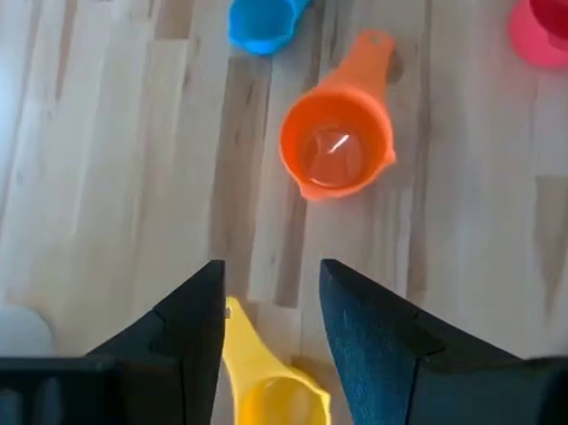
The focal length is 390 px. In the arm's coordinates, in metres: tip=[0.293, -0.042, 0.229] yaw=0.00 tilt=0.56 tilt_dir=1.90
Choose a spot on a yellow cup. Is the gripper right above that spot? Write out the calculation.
Yellow cup: pixel (264, 383)
Going straight down, the gripper lands at: (310, 282)
Offset right in the picture ≈ -0.037 m
Offset up in the picture ≈ -0.079 m
Picture right, in the arm's axes = (cos(yaw), sin(yaw)) = (cos(0.00), sin(0.00)) = (1.000, 0.000)
Picture up, in the arm's axes = (-sin(yaw), cos(yaw)) = (0.000, 1.000)
Move = offset right × picture right + offset up × picture up = -0.037 × (1.000, 0.000) + (-0.079) × (0.000, 1.000) = (-0.037, -0.079) m
Target = tip + move = (0.293, -0.042) + (-0.037, -0.079) = (0.256, -0.121) m
Length of the move = √((-0.037)² + (-0.079)²) = 0.087 m
Lined up (within 0.02 m)? 0.087 ≥ 0.02, so no
